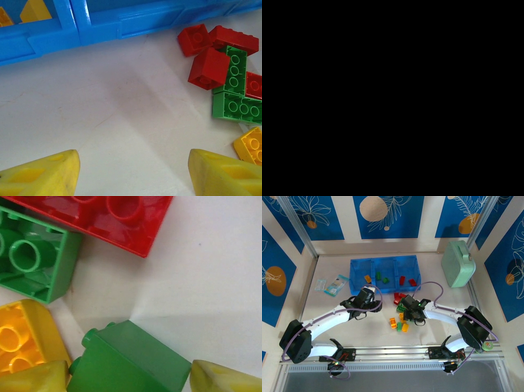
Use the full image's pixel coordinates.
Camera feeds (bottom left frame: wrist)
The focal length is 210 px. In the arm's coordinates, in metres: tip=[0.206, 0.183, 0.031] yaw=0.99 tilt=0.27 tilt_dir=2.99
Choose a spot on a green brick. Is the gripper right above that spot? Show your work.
Green brick: at (134, 387)
Where the gripper would land: (130, 371)
Offset right in the image: about 0.003 m
Offset up in the image: about 0.004 m
Image right, in the arm's axes = (cos(yaw), sin(yaw)) = (cos(0.99), sin(0.99)) = (0.549, 0.836)
Image up, in the arm's axes = (-sin(yaw), cos(yaw)) = (-0.836, 0.549)
Move = offset right * image right + offset up * image up = 0.003 * (0.549, 0.836) + 0.004 * (-0.836, 0.549) = (-0.002, 0.005) m
New position = tip + move = (0.206, 0.183) + (-0.002, 0.005) = (0.204, 0.188) m
Distance to move = sqrt((-0.002)^2 + 0.005^2) = 0.005 m
Lined up (within 0.02 m)? 0.005 < 0.02, so yes
